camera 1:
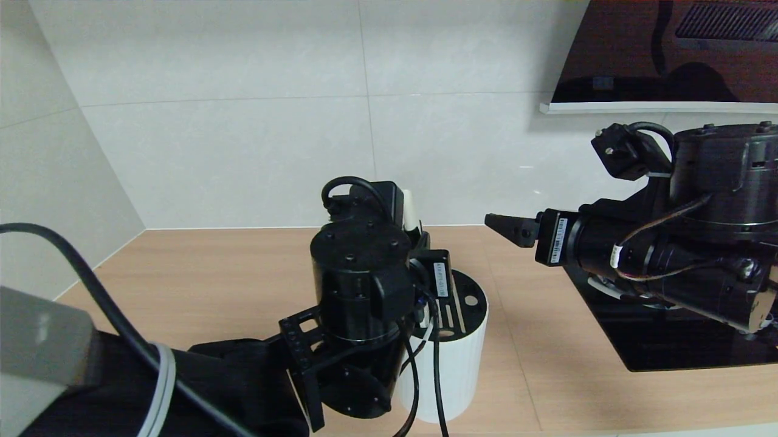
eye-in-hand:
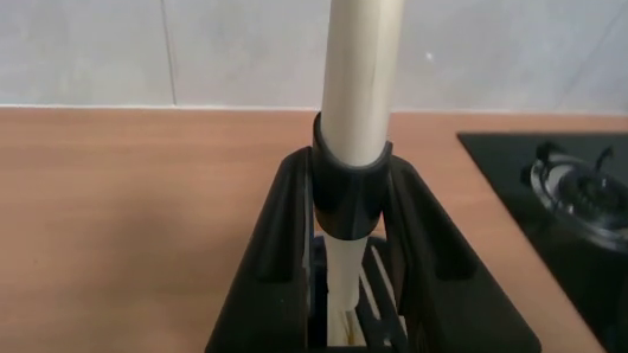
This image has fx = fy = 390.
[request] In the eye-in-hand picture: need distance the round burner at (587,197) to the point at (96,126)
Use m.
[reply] 0.744
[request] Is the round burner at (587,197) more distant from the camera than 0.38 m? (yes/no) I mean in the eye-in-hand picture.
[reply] Yes
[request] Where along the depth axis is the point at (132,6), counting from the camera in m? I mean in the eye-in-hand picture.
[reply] 0.526
